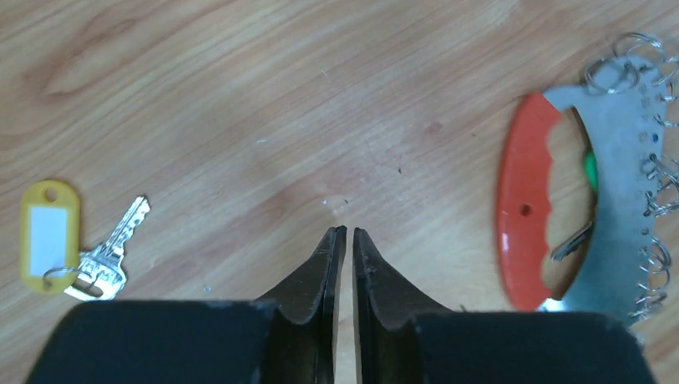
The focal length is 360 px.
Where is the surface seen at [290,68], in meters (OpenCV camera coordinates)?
(-0.022, -0.055, 0.162)

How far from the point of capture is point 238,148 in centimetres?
16.4

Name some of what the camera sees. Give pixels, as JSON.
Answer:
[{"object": "keyring", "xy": [610, 181]}]

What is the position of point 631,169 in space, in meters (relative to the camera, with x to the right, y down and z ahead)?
(0.155, -0.012, 0.185)

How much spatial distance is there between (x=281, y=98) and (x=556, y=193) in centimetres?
15.2

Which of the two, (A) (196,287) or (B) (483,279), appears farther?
(B) (483,279)

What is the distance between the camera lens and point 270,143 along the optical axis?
16.6 centimetres

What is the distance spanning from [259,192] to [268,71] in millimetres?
54

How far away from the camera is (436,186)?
18.0 centimetres

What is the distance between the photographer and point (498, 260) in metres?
0.191

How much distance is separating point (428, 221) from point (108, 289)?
153 millimetres

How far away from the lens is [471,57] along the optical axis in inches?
6.80

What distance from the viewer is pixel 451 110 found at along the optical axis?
175mm

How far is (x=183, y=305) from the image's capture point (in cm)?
3.4

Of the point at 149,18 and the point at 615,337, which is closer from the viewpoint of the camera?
the point at 615,337

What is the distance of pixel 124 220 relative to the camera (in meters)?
0.161
